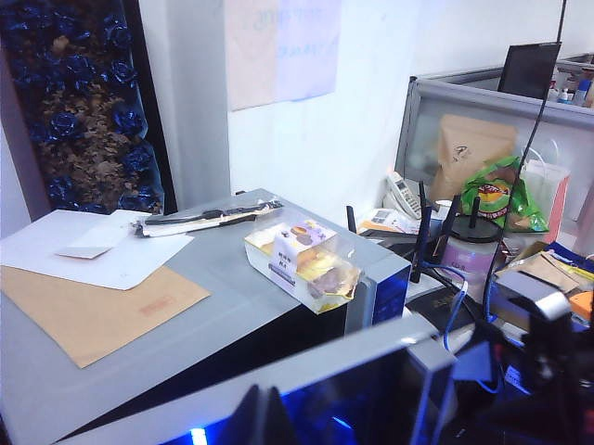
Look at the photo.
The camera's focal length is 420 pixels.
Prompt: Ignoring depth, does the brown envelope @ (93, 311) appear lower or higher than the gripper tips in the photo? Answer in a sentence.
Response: The brown envelope @ (93, 311) is higher in the photo.

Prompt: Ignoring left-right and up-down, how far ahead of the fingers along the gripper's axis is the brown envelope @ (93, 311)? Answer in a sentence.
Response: The gripper's remaining advance to be level with the brown envelope @ (93, 311) is 26.8 centimeters.

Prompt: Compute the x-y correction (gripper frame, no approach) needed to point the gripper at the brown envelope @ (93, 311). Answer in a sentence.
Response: The alignment correction needed for the brown envelope @ (93, 311) in the tool frame is 20.9 centimeters to the left and 20.8 centimeters down.

